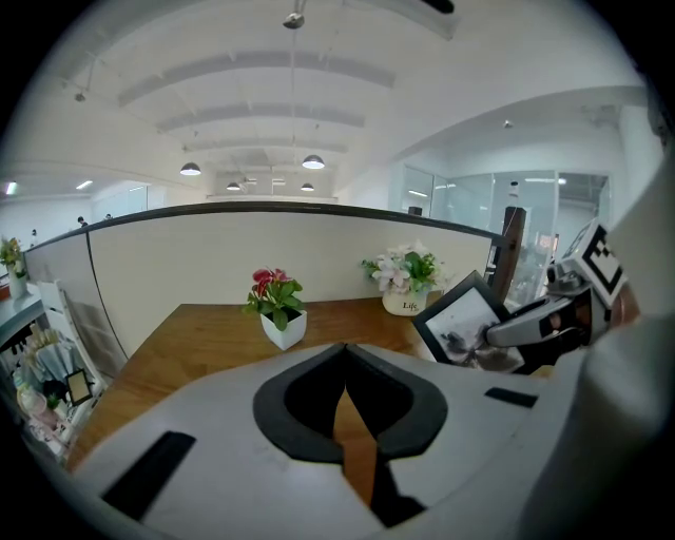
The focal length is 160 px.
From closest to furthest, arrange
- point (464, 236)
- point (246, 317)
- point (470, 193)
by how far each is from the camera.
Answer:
1. point (246, 317)
2. point (464, 236)
3. point (470, 193)

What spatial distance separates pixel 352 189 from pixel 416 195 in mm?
1723

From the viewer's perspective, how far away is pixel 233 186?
4.23 metres

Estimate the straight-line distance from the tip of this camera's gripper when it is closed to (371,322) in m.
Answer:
0.30

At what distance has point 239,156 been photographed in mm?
3730

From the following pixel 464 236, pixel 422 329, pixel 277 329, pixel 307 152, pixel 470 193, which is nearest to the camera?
pixel 422 329

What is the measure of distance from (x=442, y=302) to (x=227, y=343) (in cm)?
39.1

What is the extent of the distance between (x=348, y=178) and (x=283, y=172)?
224.8 centimetres

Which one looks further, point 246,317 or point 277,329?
point 246,317

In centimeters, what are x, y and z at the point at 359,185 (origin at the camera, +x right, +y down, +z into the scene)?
(44.6, -214.7, 384.9)

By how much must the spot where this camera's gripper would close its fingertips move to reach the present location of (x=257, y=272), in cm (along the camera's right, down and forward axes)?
(-16.2, -4.4, 16.0)

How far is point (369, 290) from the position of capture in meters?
0.50

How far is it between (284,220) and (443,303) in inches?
14.91

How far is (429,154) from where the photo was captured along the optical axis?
113.62 inches

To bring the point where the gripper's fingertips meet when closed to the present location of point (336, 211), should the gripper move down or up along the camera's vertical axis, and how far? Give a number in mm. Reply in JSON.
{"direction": "up", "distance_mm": 205}

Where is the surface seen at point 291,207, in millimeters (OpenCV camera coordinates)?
(-128, -154, 380)

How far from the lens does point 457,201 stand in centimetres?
320.8

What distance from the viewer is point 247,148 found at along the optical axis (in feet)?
11.24

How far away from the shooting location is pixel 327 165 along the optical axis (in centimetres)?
453.2

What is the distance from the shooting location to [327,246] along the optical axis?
0.43 metres

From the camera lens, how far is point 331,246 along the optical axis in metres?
0.43

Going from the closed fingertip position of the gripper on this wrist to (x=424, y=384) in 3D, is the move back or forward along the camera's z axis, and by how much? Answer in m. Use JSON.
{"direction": "back", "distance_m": 0.059}

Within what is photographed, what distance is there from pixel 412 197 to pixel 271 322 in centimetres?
392.5

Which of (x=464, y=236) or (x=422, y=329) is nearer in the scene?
(x=422, y=329)

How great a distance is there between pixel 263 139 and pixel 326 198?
268.7cm

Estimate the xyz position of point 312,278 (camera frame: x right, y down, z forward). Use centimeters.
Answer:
(-8.3, 3.3, 44.3)

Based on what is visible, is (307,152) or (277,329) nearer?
(277,329)
